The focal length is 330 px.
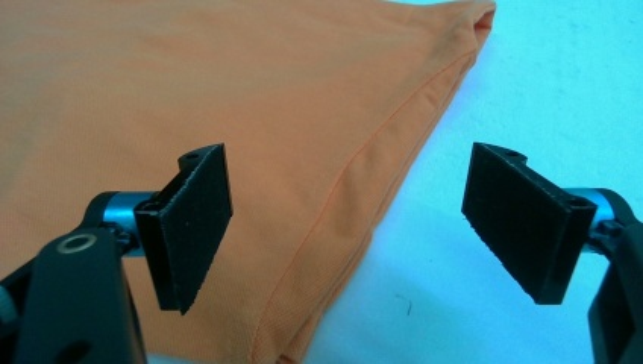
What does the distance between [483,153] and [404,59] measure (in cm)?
13.4

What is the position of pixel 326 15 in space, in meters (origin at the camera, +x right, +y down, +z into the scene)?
(0.004, -0.126, 0.251)

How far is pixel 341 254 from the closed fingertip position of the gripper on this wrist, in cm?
2.9

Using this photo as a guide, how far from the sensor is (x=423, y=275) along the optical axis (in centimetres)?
13.0

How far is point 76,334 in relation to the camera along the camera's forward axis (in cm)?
4.6

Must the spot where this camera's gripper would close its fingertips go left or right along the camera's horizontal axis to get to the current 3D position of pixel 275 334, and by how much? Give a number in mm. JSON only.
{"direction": "left", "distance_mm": 25}

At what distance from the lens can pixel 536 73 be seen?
0.215 meters

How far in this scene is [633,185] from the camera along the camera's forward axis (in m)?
0.153

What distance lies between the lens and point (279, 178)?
15.5 centimetres

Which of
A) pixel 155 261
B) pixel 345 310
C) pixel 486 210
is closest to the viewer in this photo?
pixel 155 261

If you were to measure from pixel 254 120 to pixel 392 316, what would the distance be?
0.121 meters

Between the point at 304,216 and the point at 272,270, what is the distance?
2.5 cm

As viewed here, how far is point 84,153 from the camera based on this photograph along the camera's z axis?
6.50 inches

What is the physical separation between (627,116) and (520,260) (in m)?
0.168

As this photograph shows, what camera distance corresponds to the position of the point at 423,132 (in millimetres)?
176

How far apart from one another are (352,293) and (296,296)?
0.86 inches

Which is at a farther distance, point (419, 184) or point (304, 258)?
point (419, 184)

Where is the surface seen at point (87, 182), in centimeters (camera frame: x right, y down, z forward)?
(-10.9, 0.1, 15.3)

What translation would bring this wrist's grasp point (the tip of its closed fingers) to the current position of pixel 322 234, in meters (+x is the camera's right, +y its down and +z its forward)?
(-0.008, 0.015, 0.023)

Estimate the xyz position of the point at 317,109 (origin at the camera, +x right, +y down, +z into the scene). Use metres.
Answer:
(-0.002, -0.040, 0.186)

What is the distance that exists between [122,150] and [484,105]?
0.203m

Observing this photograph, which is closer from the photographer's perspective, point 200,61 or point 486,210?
point 486,210

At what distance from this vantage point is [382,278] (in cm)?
13.0

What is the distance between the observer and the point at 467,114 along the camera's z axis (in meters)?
0.191

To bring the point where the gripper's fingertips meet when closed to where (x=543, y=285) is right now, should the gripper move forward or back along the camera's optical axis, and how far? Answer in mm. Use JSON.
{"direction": "back", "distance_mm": 36}

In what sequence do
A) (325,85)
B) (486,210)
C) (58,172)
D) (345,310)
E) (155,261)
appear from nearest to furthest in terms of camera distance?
(155,261) → (486,210) → (345,310) → (58,172) → (325,85)
